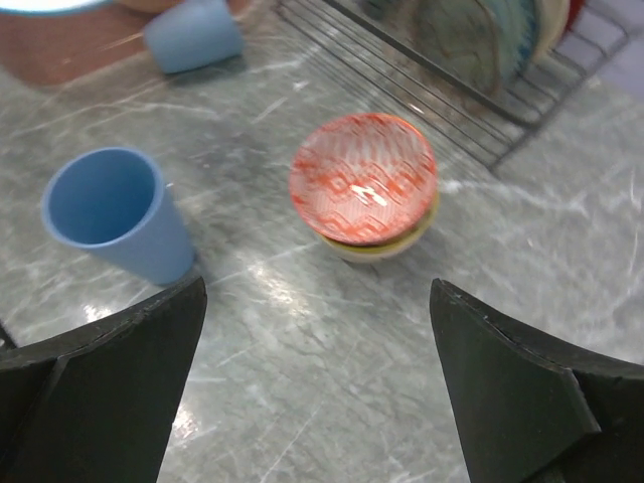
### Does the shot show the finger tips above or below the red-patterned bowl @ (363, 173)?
below

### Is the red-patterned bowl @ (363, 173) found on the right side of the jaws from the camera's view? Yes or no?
yes

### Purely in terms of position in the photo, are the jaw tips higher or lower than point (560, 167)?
lower

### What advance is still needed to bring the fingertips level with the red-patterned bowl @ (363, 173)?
20.1 cm

